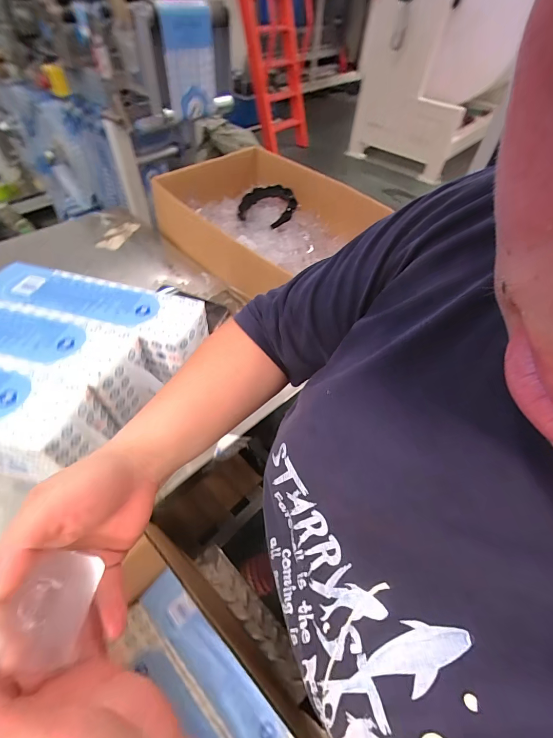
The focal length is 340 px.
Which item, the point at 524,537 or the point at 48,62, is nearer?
the point at 524,537

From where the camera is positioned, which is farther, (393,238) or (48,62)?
(48,62)

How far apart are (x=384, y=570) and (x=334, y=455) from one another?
63 mm

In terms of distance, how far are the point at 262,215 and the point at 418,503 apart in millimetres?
1040

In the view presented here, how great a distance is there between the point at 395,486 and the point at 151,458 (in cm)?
17.8

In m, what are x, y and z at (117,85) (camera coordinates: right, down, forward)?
(-0.484, -0.862, 1.025)

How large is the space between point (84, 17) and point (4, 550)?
1.490 metres

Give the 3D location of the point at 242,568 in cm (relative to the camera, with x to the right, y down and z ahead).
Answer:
(-10.6, 62.9, 106.2)

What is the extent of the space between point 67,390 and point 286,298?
276mm

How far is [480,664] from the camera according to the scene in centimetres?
13.6

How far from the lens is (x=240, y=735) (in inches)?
17.07

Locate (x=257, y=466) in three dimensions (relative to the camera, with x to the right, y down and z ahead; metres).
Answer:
(-0.074, 0.374, 1.296)

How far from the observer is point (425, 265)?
0.659ft

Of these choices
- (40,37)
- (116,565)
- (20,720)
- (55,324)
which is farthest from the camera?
(40,37)

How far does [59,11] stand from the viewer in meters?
1.065

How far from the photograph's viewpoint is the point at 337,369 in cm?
22.7

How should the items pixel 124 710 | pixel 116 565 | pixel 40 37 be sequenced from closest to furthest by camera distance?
1. pixel 124 710
2. pixel 116 565
3. pixel 40 37

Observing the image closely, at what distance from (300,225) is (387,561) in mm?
975

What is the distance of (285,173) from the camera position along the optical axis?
992mm

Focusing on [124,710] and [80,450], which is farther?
[80,450]

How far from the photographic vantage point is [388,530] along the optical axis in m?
0.179

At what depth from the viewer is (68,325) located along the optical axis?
454 mm

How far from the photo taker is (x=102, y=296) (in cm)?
49.8
